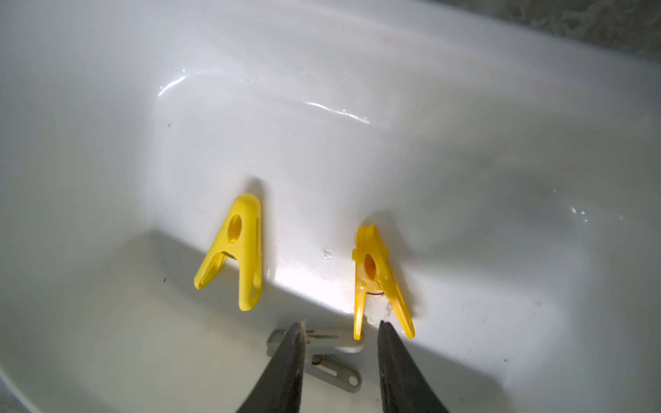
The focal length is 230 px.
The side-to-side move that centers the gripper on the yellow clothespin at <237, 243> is 5.1 cm to the left.
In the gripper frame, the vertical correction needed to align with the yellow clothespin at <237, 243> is 1.9 cm up.
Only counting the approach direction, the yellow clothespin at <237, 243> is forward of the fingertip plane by 3.4 cm.
